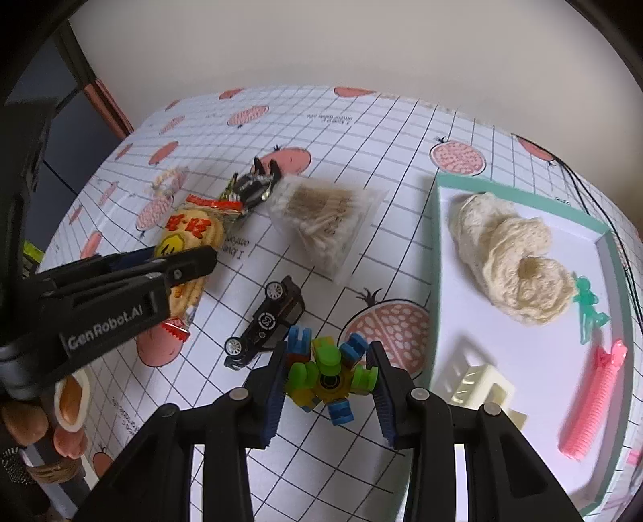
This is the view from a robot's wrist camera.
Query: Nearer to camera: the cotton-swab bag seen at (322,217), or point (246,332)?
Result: Point (246,332), it seems.
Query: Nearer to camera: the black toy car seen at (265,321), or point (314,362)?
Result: Point (314,362), it seems.
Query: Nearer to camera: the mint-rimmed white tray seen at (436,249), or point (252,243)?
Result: The mint-rimmed white tray seen at (436,249), it seems.
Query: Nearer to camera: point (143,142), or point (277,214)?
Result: Point (277,214), it seems.
